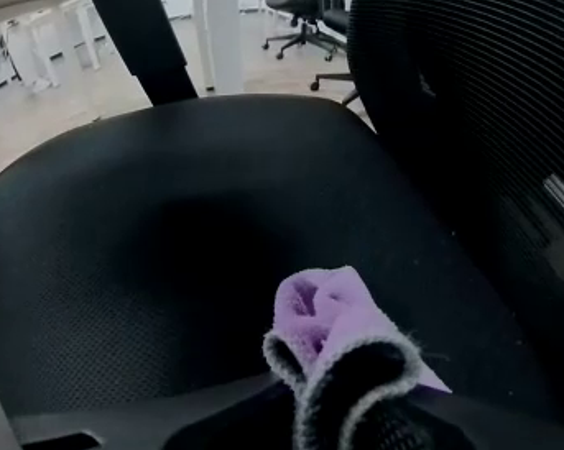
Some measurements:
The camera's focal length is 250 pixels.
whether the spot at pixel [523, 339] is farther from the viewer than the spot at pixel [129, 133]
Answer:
No
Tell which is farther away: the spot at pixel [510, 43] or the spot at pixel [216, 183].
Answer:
The spot at pixel [216, 183]
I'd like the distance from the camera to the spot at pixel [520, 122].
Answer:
9.2 centimetres
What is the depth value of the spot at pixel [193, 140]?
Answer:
19.8 centimetres
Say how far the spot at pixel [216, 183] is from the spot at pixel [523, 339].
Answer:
23.6 centimetres
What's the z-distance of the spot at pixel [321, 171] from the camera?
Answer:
18.8 centimetres
